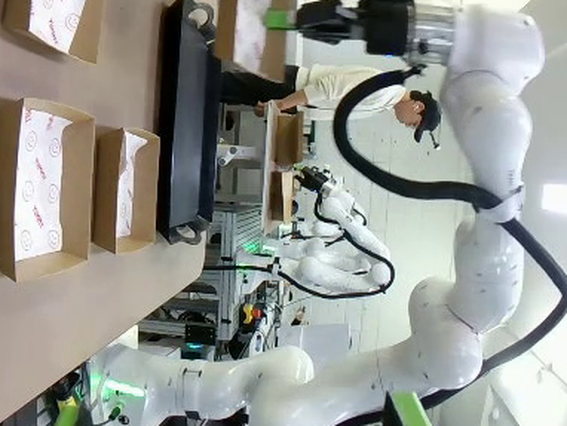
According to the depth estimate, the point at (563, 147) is 3230 mm from the camera.
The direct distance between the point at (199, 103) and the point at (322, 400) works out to 574 mm.
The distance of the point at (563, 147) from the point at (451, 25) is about 3106 mm.
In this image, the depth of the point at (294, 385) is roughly 948 mm.
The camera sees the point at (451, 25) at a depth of 606 mm.
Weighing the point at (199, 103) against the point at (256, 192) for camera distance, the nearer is the point at (199, 103).
